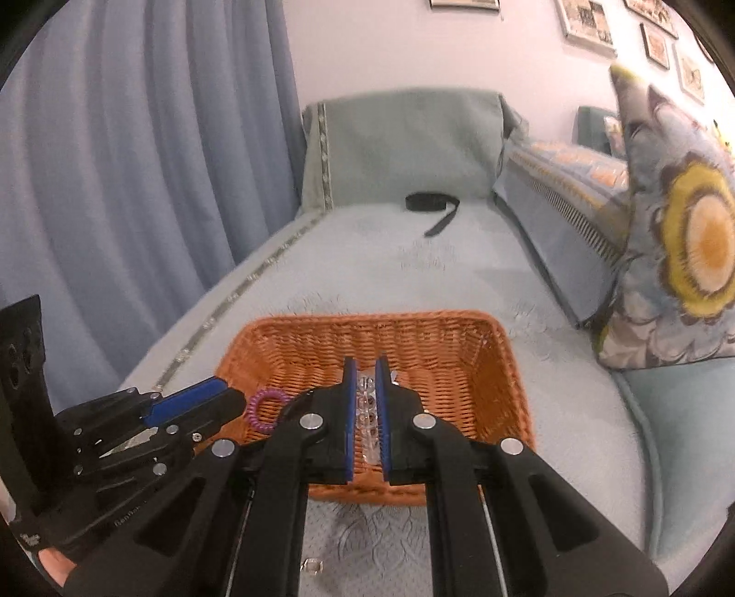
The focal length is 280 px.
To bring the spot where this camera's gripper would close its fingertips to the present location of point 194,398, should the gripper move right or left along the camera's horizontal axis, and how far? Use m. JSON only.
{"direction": "left", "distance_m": 0.103}

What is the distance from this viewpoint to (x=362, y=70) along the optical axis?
91.5cm

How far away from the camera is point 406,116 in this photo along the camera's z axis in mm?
882

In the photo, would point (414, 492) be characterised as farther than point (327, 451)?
Yes

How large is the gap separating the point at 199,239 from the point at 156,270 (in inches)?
6.41

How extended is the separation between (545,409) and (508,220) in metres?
0.661

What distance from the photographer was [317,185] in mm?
1047

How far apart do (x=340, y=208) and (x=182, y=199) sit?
1.908 feet

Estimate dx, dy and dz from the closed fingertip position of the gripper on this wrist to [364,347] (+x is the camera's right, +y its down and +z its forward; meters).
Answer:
(-0.003, 0.018, 0.185)

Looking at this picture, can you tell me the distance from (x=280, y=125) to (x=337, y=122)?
240mm

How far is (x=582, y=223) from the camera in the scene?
36.9 centimetres

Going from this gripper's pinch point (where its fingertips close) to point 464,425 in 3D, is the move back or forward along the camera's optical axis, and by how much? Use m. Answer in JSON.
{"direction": "forward", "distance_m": 0.109}

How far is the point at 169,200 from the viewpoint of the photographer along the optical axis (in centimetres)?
54.1

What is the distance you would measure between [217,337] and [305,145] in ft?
3.410

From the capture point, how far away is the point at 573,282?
1.238 feet

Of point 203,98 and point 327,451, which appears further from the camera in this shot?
point 203,98

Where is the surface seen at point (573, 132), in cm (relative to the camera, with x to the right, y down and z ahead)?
(91.9, -73.7, 83.6)

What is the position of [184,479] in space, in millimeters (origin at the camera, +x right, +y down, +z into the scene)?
(-48, 48, 52)

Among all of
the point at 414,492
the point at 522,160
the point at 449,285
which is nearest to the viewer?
the point at 414,492

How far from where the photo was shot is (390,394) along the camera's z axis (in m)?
0.096

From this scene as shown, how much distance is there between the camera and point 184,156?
55.1 cm

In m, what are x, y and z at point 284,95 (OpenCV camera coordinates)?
(-0.350, -0.872, 0.952)

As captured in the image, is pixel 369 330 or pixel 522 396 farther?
pixel 369 330

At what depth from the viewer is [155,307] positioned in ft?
1.788

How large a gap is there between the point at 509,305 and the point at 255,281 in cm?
50.0

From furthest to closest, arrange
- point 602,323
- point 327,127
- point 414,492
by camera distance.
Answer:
1. point 327,127
2. point 602,323
3. point 414,492

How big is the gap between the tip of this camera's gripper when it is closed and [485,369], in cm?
18.3
